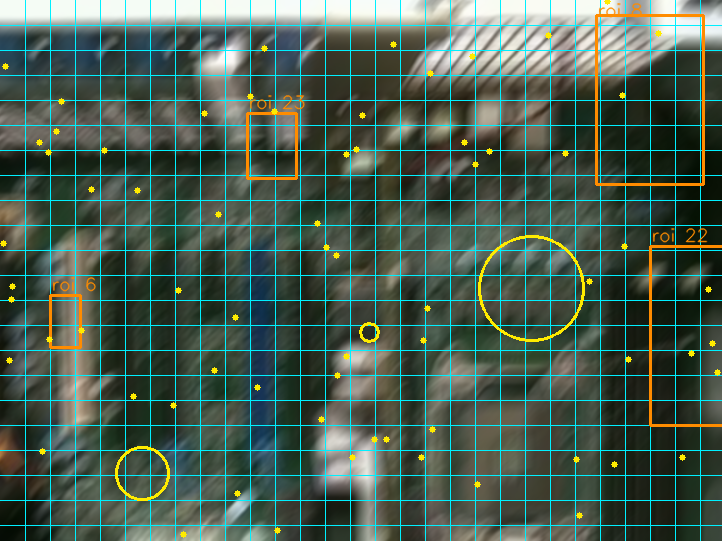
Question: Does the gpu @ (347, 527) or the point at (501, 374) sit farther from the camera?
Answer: For the gpu @ (347, 527) versus the point at (501, 374), the deeper object is the point at (501, 374).

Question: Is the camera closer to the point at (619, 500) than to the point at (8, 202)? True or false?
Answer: false

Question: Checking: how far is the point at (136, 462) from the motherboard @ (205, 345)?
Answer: distance from the point at (136, 462) to the motherboard @ (205, 345) is roughly 6.2 cm

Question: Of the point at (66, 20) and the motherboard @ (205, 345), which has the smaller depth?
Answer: Of the point at (66, 20) and the motherboard @ (205, 345), the shallower in depth is the point at (66, 20).

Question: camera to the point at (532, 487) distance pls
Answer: The camera is separated from the point at (532, 487) by 33.4 cm.

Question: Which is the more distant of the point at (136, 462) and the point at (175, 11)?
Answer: Of the point at (136, 462) and the point at (175, 11), the one with the larger depth is the point at (136, 462).

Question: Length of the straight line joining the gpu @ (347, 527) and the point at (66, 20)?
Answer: Measured point to point, the gpu @ (347, 527) and the point at (66, 20) are 13.8 cm apart.

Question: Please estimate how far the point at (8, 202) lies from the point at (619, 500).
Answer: The distance of the point at (8, 202) from the point at (619, 500) is about 30.6 cm.

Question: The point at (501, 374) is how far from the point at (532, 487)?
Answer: As the crow flies, the point at (532, 487) to the point at (501, 374) is 5.5 cm.

